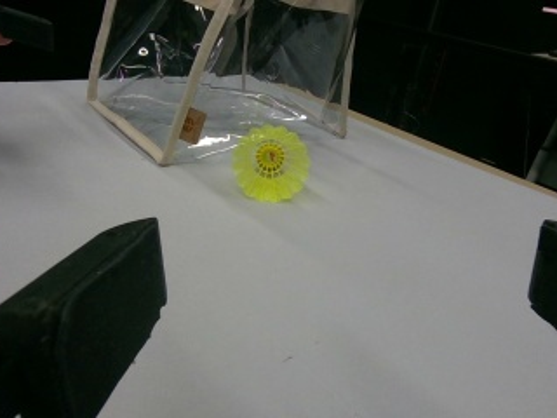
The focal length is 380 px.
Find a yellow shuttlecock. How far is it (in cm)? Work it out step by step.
Pixel: (270, 152)
Edge pixels: (271, 126), (271, 201)
Apparent size = 201 − 126 = 75 px
True size ≈ 6.3 cm
Distance from the camera = focal length × true size / apparent size = 380 × 6.3 / 75 = 31.9 cm
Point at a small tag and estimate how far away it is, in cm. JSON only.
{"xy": [195, 117], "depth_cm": 35.0}
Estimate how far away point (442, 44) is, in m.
1.19
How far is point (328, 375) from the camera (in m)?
0.19
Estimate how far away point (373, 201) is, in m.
0.36
